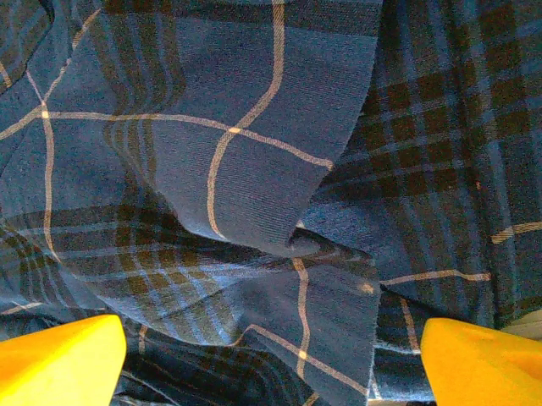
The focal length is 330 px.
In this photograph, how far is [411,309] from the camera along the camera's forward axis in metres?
0.143

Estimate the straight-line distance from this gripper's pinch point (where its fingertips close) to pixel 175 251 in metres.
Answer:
0.061

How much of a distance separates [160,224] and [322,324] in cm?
8.0

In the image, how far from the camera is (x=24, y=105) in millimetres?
158

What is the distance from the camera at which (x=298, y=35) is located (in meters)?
0.105

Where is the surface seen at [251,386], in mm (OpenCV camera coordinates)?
(-12, 112, 205)

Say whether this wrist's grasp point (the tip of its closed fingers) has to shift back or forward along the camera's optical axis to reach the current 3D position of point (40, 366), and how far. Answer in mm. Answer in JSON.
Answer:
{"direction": "back", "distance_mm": 29}

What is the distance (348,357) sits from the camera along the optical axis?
5.06 inches

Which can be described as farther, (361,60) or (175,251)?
(175,251)

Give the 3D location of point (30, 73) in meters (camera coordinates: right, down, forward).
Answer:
(-0.112, -0.062, 0.154)

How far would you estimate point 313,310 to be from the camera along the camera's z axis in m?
0.136

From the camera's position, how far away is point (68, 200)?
0.150 m

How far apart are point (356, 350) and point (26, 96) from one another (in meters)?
0.186

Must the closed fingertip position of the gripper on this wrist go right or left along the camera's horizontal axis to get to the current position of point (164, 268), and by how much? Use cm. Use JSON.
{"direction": "left", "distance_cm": 4.4}

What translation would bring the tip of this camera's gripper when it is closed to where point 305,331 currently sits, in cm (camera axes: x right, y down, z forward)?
(1.4, 1.7, 4.8)

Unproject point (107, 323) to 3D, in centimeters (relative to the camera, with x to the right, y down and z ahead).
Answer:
(-4.2, 3.1, 8.6)

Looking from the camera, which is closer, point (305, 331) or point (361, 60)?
point (361, 60)

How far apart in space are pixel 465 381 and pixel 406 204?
6.1cm

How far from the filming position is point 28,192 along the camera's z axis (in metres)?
0.156

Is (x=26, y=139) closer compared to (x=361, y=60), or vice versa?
(x=361, y=60)

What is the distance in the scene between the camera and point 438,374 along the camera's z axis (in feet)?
0.278

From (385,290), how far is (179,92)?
119mm

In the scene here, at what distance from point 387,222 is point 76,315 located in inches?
8.40

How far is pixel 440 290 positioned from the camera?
13.6cm

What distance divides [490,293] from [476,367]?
0.068 m
